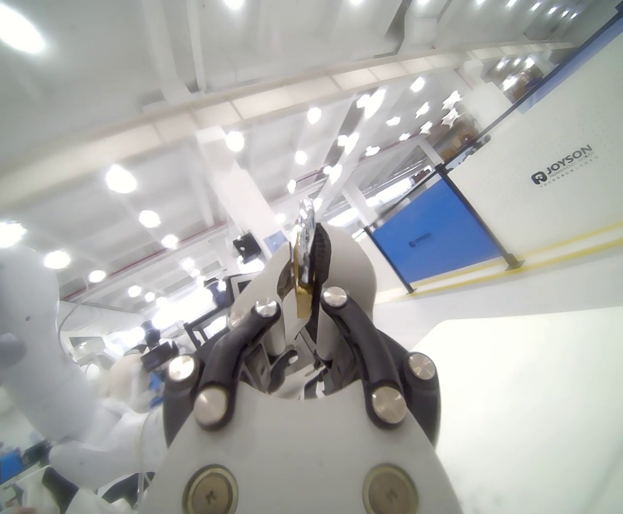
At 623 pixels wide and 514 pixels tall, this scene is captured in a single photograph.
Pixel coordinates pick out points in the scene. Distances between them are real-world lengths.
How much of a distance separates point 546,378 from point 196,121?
2962mm

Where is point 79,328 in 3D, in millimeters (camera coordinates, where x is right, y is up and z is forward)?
(-4164, -1468, 4134)

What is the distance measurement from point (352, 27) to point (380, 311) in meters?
3.98

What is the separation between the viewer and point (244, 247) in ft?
8.03

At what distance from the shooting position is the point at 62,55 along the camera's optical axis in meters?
1.67

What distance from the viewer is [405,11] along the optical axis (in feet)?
10.29

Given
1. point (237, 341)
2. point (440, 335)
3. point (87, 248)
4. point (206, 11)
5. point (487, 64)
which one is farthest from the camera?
point (487, 64)

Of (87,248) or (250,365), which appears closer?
(250,365)

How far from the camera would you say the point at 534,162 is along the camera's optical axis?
5.238 ft

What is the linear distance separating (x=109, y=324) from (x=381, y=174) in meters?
7.03

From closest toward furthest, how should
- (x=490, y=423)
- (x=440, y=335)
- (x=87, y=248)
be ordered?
(x=490, y=423) < (x=440, y=335) < (x=87, y=248)

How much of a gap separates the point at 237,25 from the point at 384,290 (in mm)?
3991

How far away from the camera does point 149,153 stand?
222.4cm

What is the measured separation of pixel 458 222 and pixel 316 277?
8.909 feet

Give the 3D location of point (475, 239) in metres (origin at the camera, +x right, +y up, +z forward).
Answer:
(1.711, 0.097, 2.266)

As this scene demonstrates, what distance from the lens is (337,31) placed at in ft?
9.29

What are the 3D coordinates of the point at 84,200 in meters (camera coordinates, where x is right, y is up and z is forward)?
(-2.579, 0.574, 2.641)

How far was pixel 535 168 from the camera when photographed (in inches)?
63.39

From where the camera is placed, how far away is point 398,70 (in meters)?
3.35

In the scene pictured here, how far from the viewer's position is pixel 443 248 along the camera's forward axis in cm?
260.5

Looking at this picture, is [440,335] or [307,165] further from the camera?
[307,165]

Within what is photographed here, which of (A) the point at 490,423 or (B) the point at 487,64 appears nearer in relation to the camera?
(A) the point at 490,423

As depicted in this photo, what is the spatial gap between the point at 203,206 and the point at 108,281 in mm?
2205
